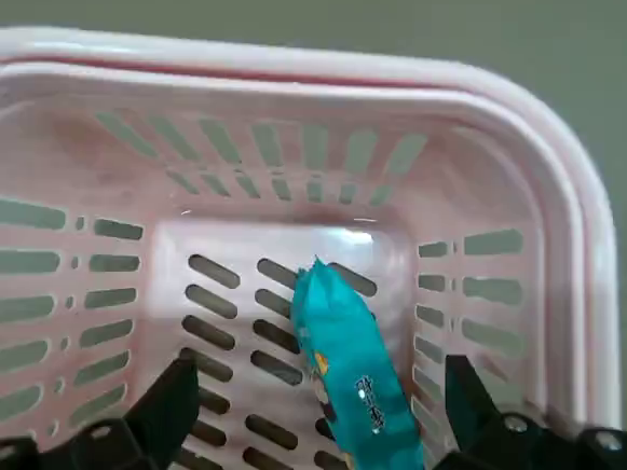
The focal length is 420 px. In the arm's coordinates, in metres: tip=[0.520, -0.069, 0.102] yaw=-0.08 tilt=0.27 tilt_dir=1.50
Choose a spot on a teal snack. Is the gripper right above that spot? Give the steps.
Teal snack: at (351, 373)
Where the gripper would land: (329, 339)
Gap right in the picture ≈ 0.010 m
Gap up in the picture ≈ -0.017 m
Picture right, in the arm's axes = (cos(yaw), sin(yaw)) = (cos(-0.08), sin(-0.08)) = (0.997, -0.080)
Picture up, in the arm's axes = (-sin(yaw), cos(yaw)) = (0.080, 0.997)
Move = gap right × picture right + gap up × picture up = 0.010 × (0.997, -0.080) + (-0.017) × (0.080, 0.997) = (0.009, -0.018) m
New position = tip + move = (0.520, -0.069) + (0.009, -0.018) = (0.529, -0.087) m
Length of the move = √(0.009² + (-0.018)²) = 0.02012 m
Lined up (within 0.02 m)? 0.02012 ≥ 0.02, so no
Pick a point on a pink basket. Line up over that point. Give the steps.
Pink basket: at (518, 223)
Where the gripper would land: (329, 339)
Gap right in the picture ≈ 0.059 m
Gap up in the picture ≈ 0.045 m
Picture right, in the arm's axes = (cos(yaw), sin(yaw)) = (cos(-0.08), sin(-0.08)) = (0.997, -0.080)
Picture up, in the arm's axes = (-sin(yaw), cos(yaw)) = (0.080, 0.997)
Move = gap right × picture right + gap up × picture up = 0.059 × (0.997, -0.080) + 0.045 × (0.080, 0.997) = (0.062, 0.040) m
New position = tip + move = (0.520, -0.069) + (0.062, 0.040) = (0.582, -0.029) m
Length of the move = √(0.062² + 0.040²) = 0.074 m
Lined up to begin with (within 0.02 m)? 0.074 ≥ 0.02, so no
